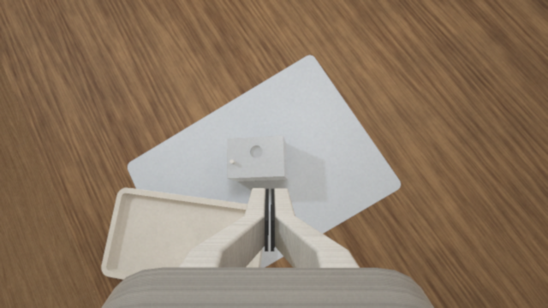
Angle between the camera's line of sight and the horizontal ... 78 deg
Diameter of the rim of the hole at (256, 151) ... 0.7in
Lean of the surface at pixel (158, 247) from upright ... 90 deg
